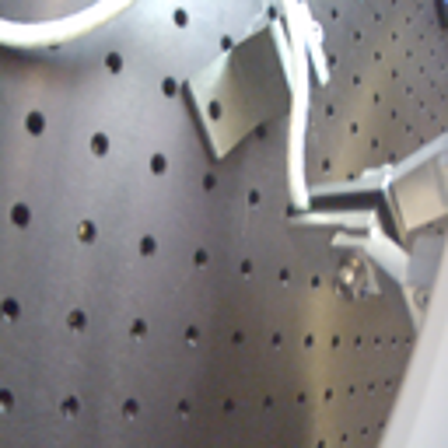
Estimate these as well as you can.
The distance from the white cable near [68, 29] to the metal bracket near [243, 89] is 0.080 m.
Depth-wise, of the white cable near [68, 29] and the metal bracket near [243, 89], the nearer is the white cable.
